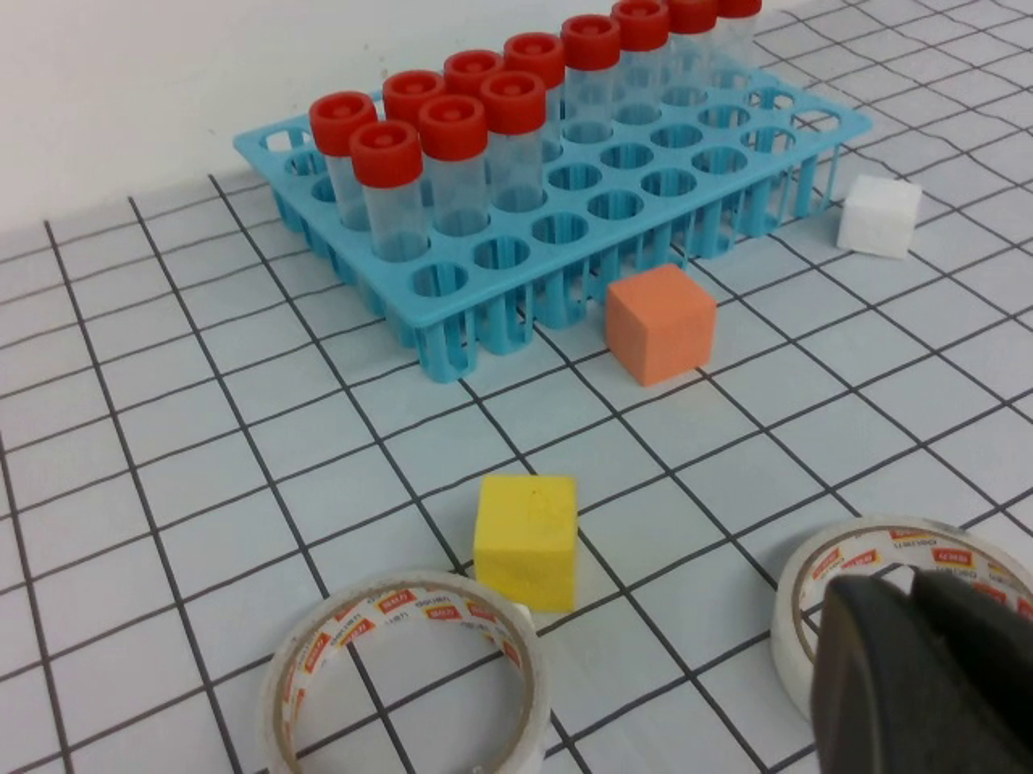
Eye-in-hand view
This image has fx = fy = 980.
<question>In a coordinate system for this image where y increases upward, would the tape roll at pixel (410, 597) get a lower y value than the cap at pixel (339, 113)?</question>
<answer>Yes.</answer>
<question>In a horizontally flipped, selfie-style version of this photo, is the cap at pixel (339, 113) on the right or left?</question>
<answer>Right.</answer>
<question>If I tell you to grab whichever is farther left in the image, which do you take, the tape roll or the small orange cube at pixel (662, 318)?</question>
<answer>The tape roll.</answer>
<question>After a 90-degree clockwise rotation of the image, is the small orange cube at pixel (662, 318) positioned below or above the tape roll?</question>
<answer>Below.</answer>
